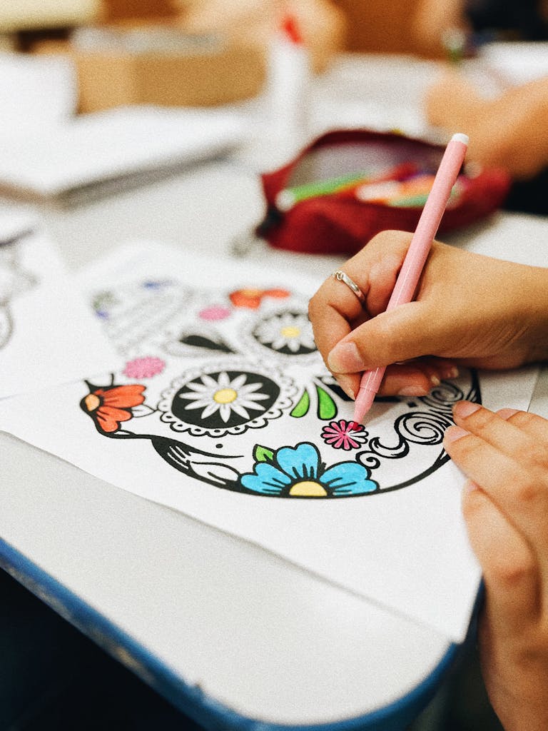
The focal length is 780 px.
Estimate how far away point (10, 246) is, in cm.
58.0
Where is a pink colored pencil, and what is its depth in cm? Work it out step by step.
Position in the image: (417, 256)
Opposite edges: (356, 421), (461, 133)
Apparent size = sqrt((461 - 356)^2 + (421 - 133)^2) = 307 px
Real size ≈ 15.3 cm
Depth = focal length * real size / apparent size = 780 * 15.3 / 307 = 38.9 cm
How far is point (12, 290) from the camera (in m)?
0.51
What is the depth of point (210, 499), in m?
0.34
